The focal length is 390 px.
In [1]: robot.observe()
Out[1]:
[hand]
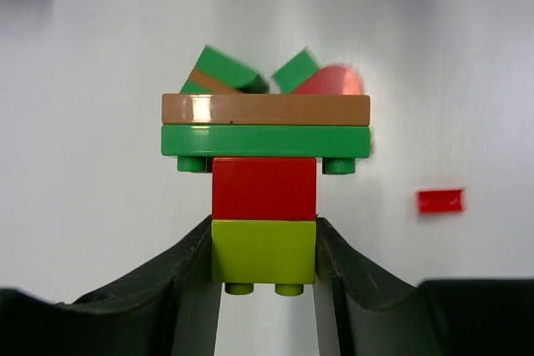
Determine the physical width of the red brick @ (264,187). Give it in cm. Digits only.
1.9
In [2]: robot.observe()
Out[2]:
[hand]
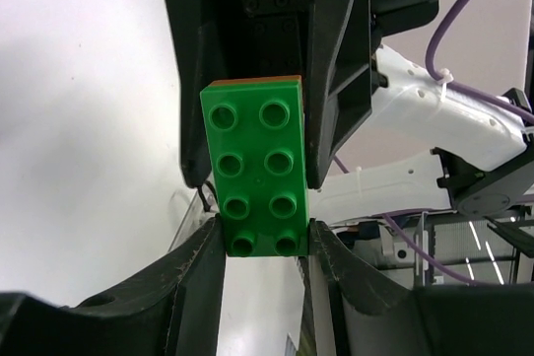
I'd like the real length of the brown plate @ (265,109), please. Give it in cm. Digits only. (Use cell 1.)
6.3
